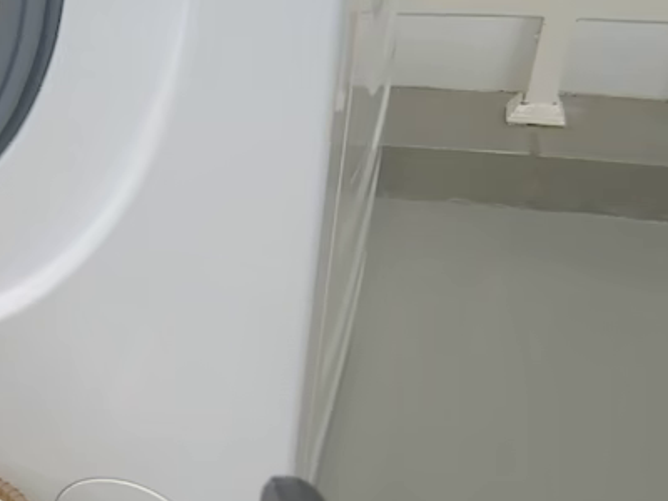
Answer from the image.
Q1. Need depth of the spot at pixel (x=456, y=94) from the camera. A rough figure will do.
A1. about 51in

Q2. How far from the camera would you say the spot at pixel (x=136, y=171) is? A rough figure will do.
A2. about 16in

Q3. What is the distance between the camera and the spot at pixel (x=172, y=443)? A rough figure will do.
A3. about 19in

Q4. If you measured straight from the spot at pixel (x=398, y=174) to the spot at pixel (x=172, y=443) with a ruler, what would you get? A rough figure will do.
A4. about 29in

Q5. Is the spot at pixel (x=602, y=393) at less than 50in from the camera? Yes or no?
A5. yes

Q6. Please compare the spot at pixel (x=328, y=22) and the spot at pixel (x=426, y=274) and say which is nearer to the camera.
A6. the spot at pixel (x=328, y=22)

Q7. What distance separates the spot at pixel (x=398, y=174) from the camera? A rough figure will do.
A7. about 46in

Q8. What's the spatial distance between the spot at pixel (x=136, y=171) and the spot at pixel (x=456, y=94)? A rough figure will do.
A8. about 37in

